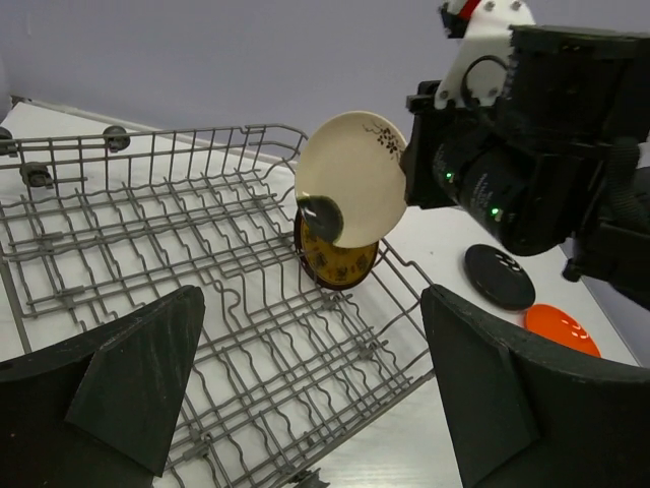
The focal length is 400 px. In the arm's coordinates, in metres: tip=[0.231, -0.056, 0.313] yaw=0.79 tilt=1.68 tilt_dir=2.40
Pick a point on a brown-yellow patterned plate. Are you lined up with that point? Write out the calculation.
Brown-yellow patterned plate: pixel (337, 264)
Going straight down, the gripper lands: below the picture
Error right in the picture ≈ 0.119 m
Error up in the picture ≈ 0.281 m
Picture right, in the arm's axes = (cos(yaw), sin(yaw)) = (cos(0.79), sin(0.79)) = (0.704, 0.710)
Picture up, in the arm's axes = (-sin(yaw), cos(yaw)) = (-0.710, 0.704)
Move = error right × picture right + error up × picture up = 0.119 × (0.704, 0.710) + 0.281 × (-0.710, 0.704) = (-0.116, 0.282) m
Goal = tip + move = (0.231, -0.056) + (-0.116, 0.282) = (0.115, 0.226) m
Distance to move = √((-0.116)² + 0.282²) = 0.305 m
Lined up (within 0.02 m)? 0.305 ≥ 0.02, so no
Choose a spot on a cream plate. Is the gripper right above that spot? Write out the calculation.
Cream plate: pixel (355, 173)
Going straight down, the gripper lands: below the picture
Error right in the picture ≈ 0.085 m
Error up in the picture ≈ 0.288 m
Picture right, in the arm's axes = (cos(yaw), sin(yaw)) = (cos(0.79), sin(0.79)) = (0.704, 0.710)
Picture up, in the arm's axes = (-sin(yaw), cos(yaw)) = (-0.710, 0.704)
Move = error right × picture right + error up × picture up = 0.085 × (0.704, 0.710) + 0.288 × (-0.710, 0.704) = (-0.145, 0.263) m
Goal = tip + move = (0.231, -0.056) + (-0.145, 0.263) = (0.086, 0.207) m
Distance to move = √((-0.145)² + 0.263²) = 0.300 m
Lined up (within 0.02 m)? 0.300 ≥ 0.02, so no
